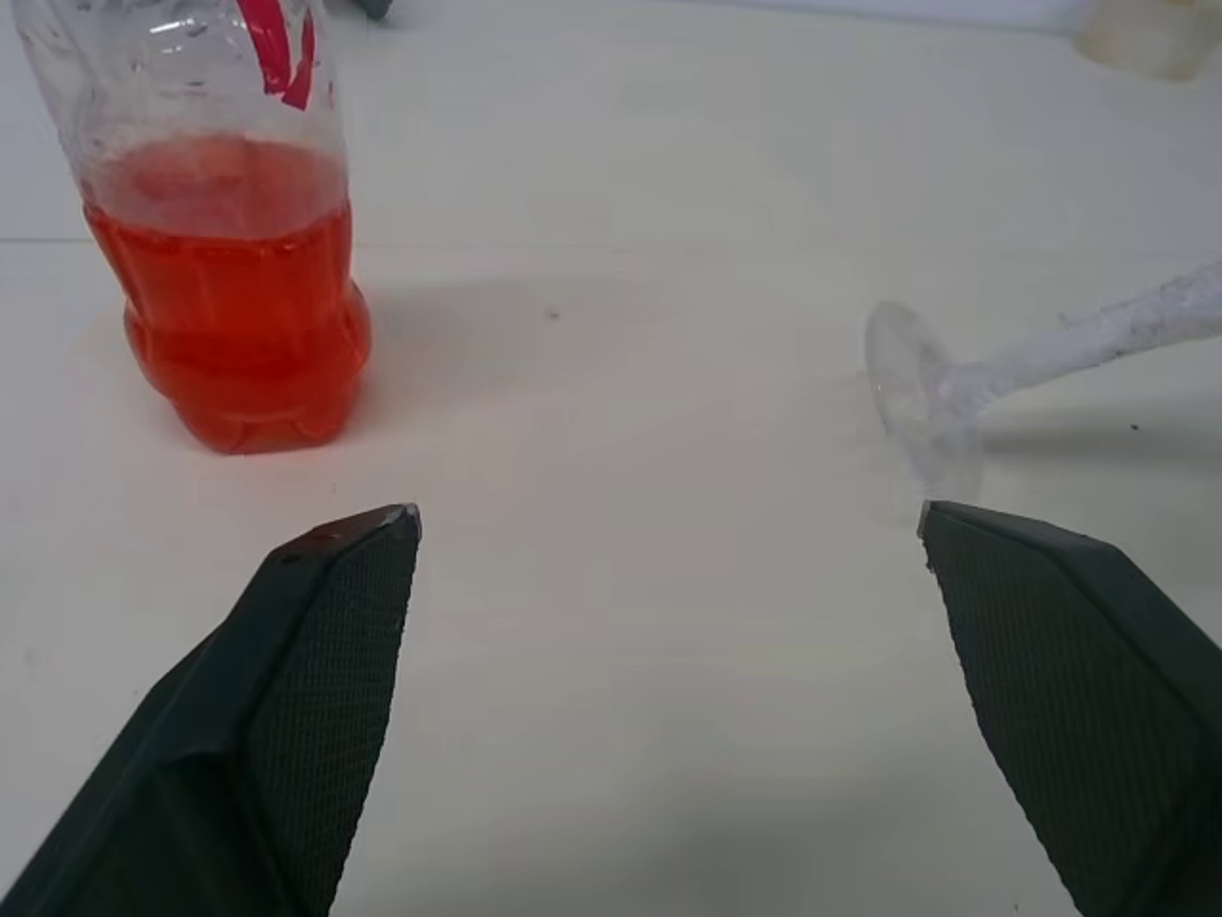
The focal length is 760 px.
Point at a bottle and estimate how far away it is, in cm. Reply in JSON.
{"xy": [193, 106], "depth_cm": 14.7}
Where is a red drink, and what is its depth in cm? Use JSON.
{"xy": [222, 230], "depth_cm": 16.7}
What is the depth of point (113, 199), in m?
0.16
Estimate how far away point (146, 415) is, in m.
0.22
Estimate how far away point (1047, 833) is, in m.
0.07
